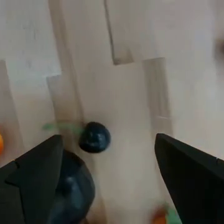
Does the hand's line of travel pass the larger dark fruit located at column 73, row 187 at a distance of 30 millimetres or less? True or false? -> false
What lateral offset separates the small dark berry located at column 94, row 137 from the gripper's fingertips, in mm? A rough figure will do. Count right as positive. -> -10
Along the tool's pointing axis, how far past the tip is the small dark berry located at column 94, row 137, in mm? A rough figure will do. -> 42
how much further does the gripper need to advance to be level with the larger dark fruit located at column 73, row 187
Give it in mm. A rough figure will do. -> 21
